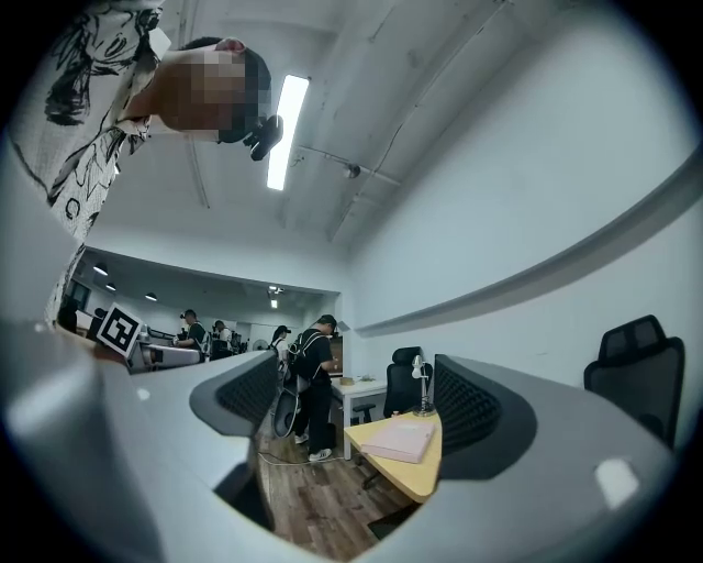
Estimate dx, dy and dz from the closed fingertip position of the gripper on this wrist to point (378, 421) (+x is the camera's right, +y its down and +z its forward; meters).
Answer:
(0.174, 0.799, 0.686)

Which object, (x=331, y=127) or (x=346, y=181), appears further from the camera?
(x=346, y=181)

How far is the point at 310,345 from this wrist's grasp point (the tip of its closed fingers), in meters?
1.491

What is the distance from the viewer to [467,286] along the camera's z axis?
1.040 metres

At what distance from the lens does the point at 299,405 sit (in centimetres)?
126.6

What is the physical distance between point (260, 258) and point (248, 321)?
296.1 cm

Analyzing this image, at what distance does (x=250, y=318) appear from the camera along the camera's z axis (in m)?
4.480

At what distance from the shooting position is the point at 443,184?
1.319 meters

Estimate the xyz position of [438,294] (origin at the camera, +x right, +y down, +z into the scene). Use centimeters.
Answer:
(72.8, 13.8, 126.5)

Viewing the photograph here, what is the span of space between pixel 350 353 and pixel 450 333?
1672 mm

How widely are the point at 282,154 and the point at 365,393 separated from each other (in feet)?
8.192

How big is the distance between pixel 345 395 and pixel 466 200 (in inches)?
79.83

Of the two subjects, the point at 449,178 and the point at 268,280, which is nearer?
the point at 449,178

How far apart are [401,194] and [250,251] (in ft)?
7.953

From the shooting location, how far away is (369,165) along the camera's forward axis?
1844 millimetres

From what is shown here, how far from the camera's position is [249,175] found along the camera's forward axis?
200.7 centimetres

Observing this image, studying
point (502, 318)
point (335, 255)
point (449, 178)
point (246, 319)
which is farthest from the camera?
point (246, 319)

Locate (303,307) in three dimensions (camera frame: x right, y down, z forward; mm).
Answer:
(-1475, 956, 5135)

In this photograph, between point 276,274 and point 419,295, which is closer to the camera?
point 419,295

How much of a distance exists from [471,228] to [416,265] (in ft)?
2.028

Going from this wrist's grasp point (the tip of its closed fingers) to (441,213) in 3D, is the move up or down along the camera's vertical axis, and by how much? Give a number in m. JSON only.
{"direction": "up", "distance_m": 0.623}

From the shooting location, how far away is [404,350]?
159.1cm

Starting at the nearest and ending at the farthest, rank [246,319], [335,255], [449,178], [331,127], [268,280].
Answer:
[449,178]
[331,127]
[268,280]
[335,255]
[246,319]

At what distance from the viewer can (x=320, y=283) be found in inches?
110.15

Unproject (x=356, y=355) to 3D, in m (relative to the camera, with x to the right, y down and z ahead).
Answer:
(0.100, 1.230, 2.460)

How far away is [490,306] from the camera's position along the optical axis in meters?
0.974

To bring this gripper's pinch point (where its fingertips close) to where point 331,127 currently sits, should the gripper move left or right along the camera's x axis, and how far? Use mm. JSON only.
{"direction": "left", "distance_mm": 197}
